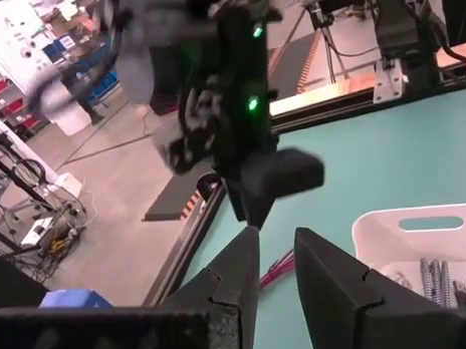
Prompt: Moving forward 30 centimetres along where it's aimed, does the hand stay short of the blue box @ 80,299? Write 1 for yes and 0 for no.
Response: 0

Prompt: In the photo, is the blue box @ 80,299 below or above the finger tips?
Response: In the photo, the blue box @ 80,299 is below the finger tips.

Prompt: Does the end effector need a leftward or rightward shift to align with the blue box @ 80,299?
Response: Left, I think.

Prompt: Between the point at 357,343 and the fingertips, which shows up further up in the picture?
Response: The fingertips are further up in the picture.

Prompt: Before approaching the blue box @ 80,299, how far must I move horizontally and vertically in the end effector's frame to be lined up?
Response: It's 16.3 centimetres left and 14.4 centimetres down.

